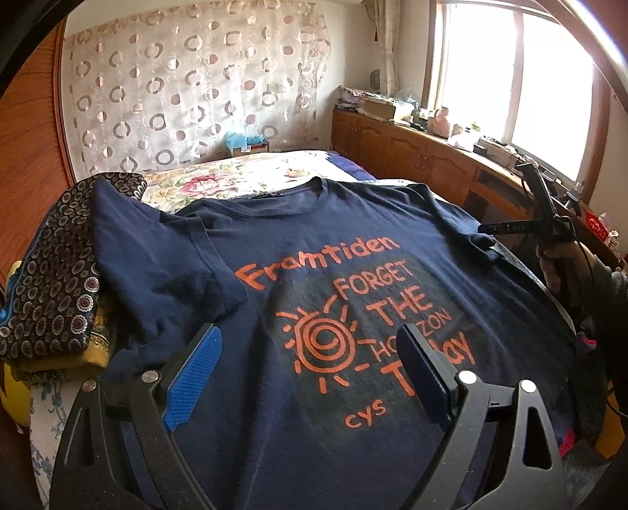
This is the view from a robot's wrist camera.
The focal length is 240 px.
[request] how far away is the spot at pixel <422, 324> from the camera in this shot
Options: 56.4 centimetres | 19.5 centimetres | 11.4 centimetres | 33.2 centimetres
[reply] 19.5 centimetres
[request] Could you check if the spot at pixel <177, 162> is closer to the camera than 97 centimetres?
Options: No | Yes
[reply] No
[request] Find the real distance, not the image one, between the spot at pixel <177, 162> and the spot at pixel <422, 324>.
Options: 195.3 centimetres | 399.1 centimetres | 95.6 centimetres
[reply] 195.3 centimetres
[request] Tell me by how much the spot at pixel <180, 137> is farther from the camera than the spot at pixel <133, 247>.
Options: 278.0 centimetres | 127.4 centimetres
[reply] 127.4 centimetres
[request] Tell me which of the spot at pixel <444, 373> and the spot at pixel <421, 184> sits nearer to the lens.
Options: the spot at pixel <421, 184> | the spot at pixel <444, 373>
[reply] the spot at pixel <444, 373>
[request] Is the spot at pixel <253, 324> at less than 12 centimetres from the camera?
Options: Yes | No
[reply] No
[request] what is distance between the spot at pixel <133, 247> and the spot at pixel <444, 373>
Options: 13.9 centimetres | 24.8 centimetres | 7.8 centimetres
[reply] 24.8 centimetres
